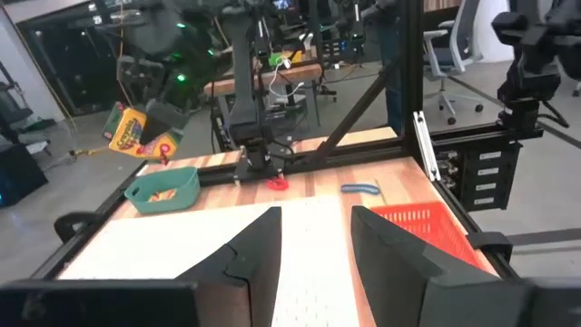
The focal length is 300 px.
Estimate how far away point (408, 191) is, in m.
0.570
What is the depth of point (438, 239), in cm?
43.7
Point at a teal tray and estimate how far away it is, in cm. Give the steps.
Position in the image: (178, 178)
Edges: (127, 198), (198, 186)
Apparent size = √((198 - 127)² + (198 - 186)²) = 72 px
True size ≈ 15.9 cm
Distance from the camera = focal length · true size / apparent size = 300 · 15.9 / 72 = 66.2 cm
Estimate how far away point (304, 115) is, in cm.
289.4
